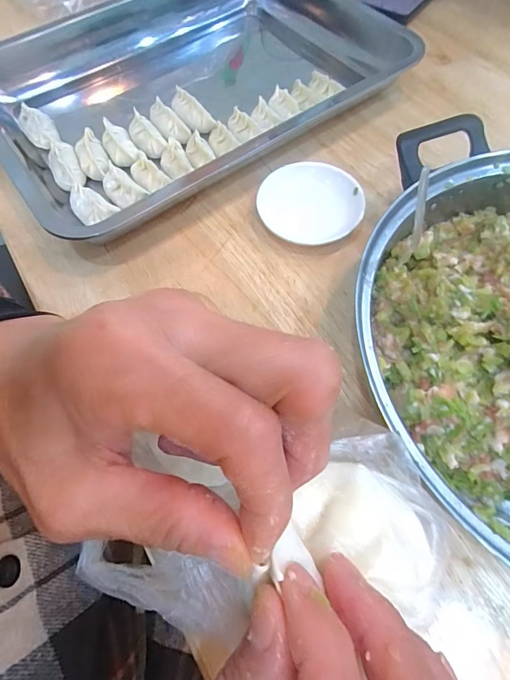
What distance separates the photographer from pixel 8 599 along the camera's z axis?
0.213 meters

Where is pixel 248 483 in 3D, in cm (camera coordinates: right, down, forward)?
(-0.2, 3.7, 10.4)

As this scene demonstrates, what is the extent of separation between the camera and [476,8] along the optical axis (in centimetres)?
45.6

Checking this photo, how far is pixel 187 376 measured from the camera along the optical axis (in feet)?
0.338

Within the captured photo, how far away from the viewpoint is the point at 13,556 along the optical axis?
222 millimetres

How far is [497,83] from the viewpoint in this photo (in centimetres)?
38.8

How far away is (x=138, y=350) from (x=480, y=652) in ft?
0.787

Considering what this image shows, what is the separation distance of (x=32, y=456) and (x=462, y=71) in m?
0.524

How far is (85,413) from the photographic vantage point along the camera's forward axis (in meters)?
0.106

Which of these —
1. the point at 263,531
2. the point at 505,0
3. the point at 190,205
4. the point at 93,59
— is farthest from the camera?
the point at 505,0

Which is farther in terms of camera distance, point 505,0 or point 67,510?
point 505,0

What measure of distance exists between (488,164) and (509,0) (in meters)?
0.416

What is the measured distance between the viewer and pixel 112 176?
1.064 feet

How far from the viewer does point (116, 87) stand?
1.510 ft

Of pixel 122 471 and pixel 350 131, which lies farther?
pixel 350 131

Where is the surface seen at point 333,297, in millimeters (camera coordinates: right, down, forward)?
(60, -34, 293)

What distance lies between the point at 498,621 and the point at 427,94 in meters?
0.440

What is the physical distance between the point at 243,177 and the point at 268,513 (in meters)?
0.311

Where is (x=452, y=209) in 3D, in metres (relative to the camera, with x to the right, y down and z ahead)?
(0.152, -0.101, 0.286)

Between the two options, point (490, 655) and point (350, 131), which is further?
point (350, 131)

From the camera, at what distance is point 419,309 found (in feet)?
0.784

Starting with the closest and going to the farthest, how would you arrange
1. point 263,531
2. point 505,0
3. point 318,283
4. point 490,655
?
point 263,531 < point 490,655 < point 318,283 < point 505,0

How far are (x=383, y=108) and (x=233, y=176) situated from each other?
178 millimetres
